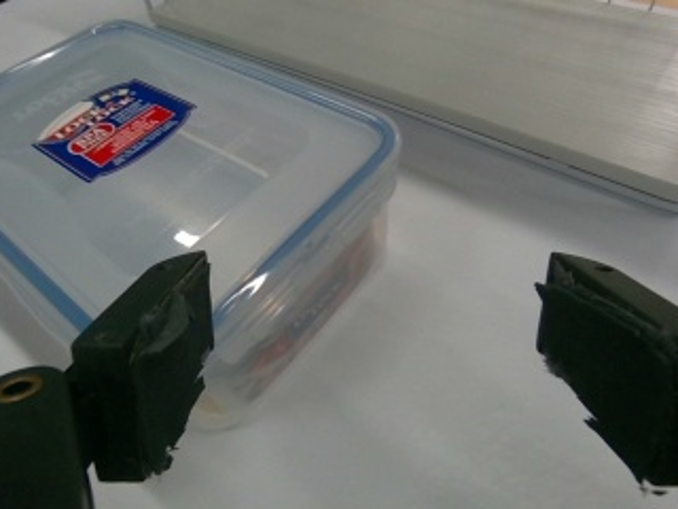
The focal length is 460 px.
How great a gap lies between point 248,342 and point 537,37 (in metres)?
0.276

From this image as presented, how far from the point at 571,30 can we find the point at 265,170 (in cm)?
25.2

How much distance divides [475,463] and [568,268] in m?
0.102

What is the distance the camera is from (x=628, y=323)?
0.241 feet

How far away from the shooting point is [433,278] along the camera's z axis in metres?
0.209

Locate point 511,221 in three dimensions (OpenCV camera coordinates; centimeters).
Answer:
(8.4, -1.6, 22.6)

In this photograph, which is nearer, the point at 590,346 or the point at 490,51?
the point at 590,346

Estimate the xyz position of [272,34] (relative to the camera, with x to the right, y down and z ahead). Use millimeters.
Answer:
(-49, -162, 338)

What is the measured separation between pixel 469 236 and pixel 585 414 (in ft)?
0.296

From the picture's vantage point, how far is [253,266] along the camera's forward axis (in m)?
0.137

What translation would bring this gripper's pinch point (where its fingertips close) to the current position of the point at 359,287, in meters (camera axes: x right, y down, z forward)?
(0.001, 0.008, 0.097)

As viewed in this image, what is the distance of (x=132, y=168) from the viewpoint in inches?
6.41

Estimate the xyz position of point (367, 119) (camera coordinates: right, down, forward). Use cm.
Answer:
(1.1, -5.1, 17.3)

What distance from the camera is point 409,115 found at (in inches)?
10.89

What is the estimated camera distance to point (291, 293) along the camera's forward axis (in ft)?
0.492

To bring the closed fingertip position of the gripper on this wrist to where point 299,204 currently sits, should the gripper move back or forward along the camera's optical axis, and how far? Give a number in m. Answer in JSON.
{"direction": "forward", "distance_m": 0.038}

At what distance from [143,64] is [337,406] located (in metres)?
0.172

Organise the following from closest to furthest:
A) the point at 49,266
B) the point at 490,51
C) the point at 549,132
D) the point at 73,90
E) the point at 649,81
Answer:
1. the point at 49,266
2. the point at 73,90
3. the point at 549,132
4. the point at 649,81
5. the point at 490,51

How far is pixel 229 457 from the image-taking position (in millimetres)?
170

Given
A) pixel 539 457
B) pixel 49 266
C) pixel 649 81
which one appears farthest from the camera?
pixel 649 81

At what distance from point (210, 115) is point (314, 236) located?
71 millimetres

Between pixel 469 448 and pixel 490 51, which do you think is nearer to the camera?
pixel 469 448

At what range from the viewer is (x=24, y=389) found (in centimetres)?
6.4

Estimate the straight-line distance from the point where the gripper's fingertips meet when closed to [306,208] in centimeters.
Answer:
4.6

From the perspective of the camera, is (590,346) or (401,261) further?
(401,261)

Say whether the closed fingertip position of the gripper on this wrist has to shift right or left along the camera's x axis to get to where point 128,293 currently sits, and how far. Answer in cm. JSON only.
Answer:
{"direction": "left", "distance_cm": 4.4}

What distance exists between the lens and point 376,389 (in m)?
0.181
